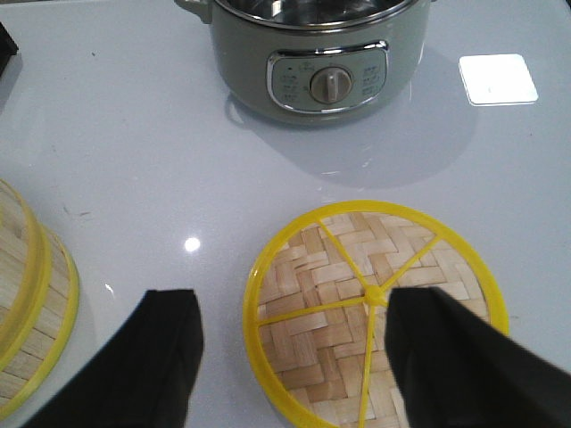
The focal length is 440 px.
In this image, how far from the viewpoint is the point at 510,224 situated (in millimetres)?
435

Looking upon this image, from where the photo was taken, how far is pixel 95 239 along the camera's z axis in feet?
1.49

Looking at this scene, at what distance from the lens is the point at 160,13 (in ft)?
2.15

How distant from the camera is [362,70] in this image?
427 millimetres

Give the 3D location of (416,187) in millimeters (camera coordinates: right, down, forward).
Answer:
(141, -17, 464)

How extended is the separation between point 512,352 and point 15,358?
14.78 inches

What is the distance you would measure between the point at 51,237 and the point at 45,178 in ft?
0.38

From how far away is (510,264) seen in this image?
0.41 m

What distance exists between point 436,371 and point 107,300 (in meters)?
0.39

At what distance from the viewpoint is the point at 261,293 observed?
386 millimetres

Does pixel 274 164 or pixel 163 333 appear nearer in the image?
pixel 163 333

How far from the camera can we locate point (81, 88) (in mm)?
577

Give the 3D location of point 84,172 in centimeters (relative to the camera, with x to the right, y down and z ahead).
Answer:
(-22.5, -3.5, 50.1)

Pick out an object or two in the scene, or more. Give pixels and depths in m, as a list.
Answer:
- lid (375, 312): 0.354 m

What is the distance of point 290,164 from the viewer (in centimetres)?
49.1

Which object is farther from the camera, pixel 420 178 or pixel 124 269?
pixel 420 178

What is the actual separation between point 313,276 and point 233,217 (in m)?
0.12

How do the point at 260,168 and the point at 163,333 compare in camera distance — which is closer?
the point at 163,333
